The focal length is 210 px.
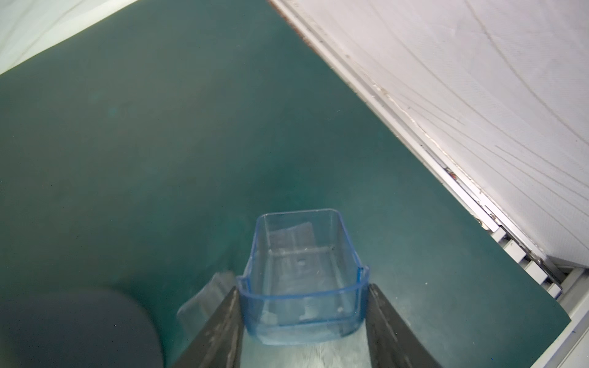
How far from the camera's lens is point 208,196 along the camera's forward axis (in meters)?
0.28

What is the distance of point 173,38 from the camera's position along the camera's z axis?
34.9 cm

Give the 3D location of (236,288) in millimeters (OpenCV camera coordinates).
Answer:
(-28, 43, 88)

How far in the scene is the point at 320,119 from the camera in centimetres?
29.9

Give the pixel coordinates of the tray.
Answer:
(299, 254)

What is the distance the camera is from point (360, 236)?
0.25m

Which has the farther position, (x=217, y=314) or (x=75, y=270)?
(x=75, y=270)

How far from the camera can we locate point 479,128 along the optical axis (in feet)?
0.84

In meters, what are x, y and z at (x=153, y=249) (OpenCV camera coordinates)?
(-0.188, 0.082, 0.260)

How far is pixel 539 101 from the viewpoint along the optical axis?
0.19 metres

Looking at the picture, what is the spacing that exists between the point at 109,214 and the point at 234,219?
0.17m

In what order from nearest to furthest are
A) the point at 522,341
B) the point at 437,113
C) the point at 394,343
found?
the point at 394,343
the point at 522,341
the point at 437,113

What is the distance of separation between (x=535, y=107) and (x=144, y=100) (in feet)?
1.60

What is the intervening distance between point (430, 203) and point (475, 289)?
9.8 centimetres

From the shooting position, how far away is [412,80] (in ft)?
0.97

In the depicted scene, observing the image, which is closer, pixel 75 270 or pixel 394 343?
pixel 394 343

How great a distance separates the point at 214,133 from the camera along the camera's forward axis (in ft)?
0.98

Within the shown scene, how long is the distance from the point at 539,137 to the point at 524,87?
0.177ft
